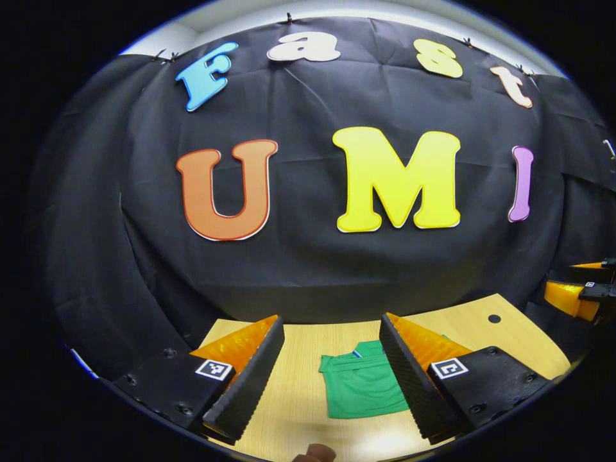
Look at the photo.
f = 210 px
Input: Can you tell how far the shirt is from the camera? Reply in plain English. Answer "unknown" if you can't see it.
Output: Looks like 33.1 cm.
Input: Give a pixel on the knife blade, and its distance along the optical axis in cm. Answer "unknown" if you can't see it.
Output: unknown
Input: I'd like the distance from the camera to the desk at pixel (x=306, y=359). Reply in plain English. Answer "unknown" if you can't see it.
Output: Close to 44.5 cm.
